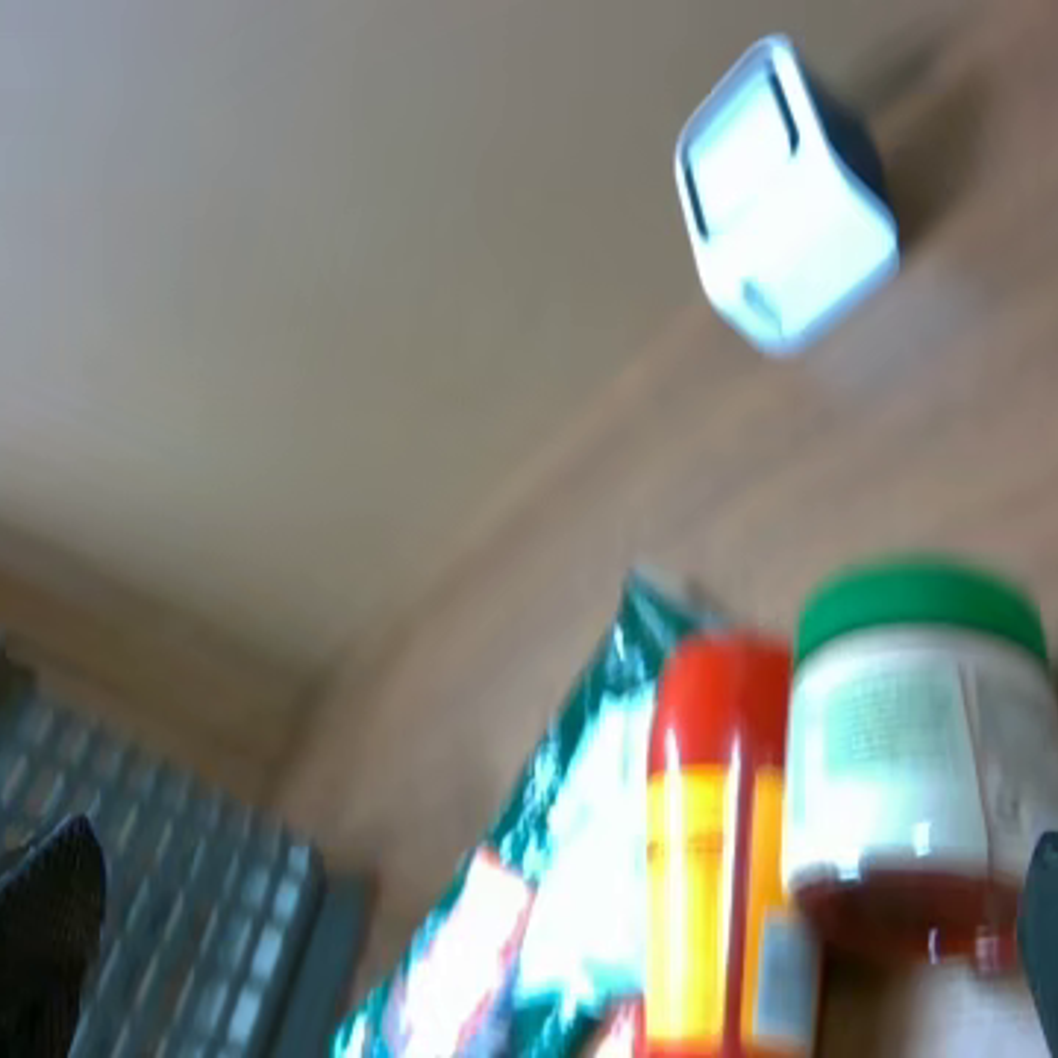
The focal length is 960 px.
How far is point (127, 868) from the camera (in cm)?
53.9
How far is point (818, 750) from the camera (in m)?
0.228
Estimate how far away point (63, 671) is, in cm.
101.0
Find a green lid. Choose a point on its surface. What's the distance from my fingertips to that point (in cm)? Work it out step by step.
Where the fingertips would meet: pixel (558, 876), depth ≈ 9.5 cm
Green lid: pixel (918, 589), depth ≈ 23.7 cm
Forward = object depth − fingertip depth = 23.7 − 9.5 = 14.2 cm
Right of the fingertips ≈ 8.9 cm
Down from the fingertips ≈ -1.9 cm
Total distance = √(forward² + right² + down²) = √(14.2² + 8.9² + (-1.9)²) = 16.9 cm
